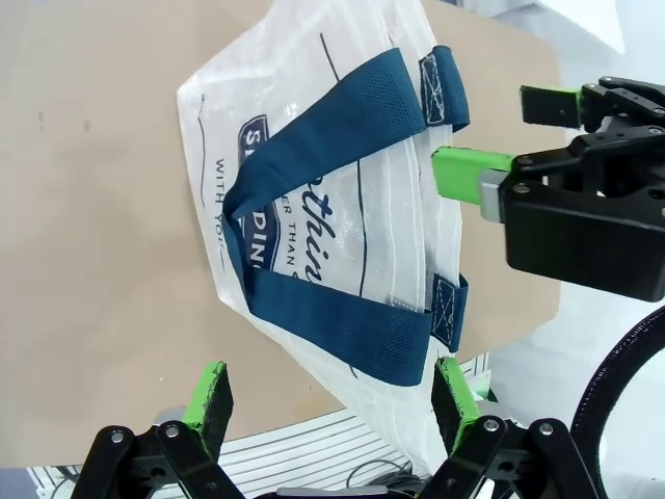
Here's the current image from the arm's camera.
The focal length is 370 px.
[INFO] farther from camera (the spot at (398, 195) vs the spot at (296, 189)): The spot at (296, 189).
[INFO] closer to viewer the spot at (573, 240) vs the spot at (182, 292): The spot at (573, 240).
[INFO] depth to the spot at (300, 61): 20.4 cm.
[INFO] the spot at (554, 222) camera range: 10.4 cm.
[INFO] range the spot at (296, 189) to the spot at (548, 179): 16.2 cm.
